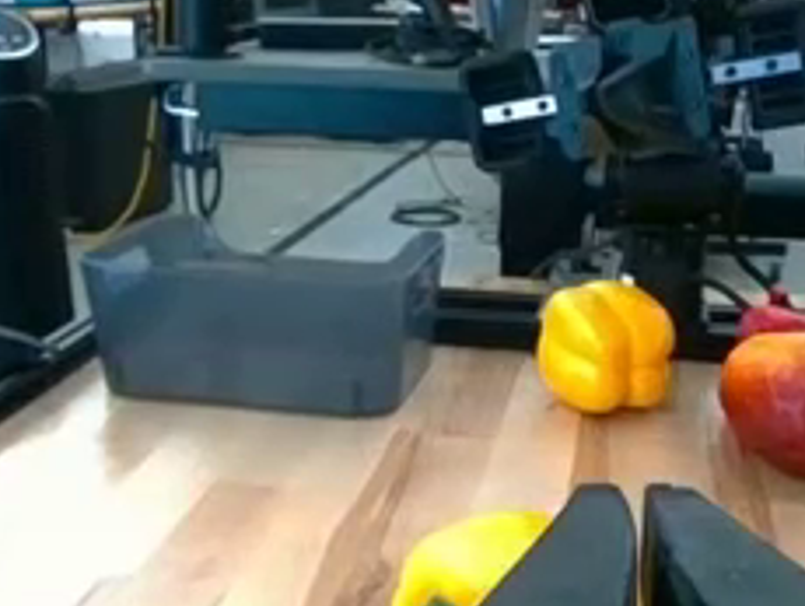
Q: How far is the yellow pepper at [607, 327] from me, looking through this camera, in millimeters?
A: Looks like 646 mm.
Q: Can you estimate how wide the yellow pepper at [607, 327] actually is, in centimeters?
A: Best guess: 7.7 cm.
